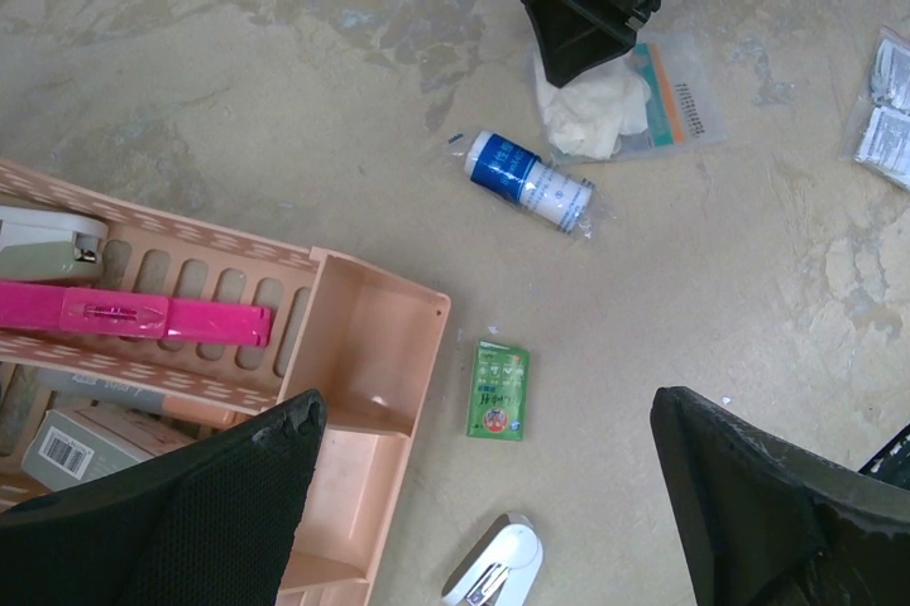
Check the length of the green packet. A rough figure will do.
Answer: 56 mm
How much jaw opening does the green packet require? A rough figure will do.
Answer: 33 mm
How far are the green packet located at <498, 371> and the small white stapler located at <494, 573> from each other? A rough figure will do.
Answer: 117 mm
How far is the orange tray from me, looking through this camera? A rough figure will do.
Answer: 342 mm
